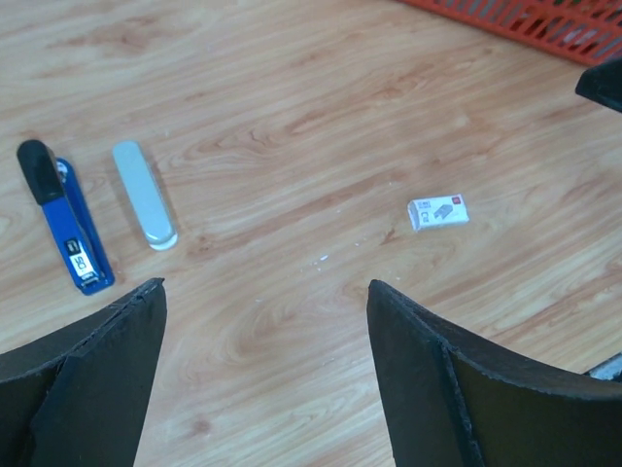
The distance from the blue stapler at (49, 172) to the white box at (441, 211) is thirty-nine centimetres.
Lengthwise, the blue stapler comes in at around fifteen centimetres.
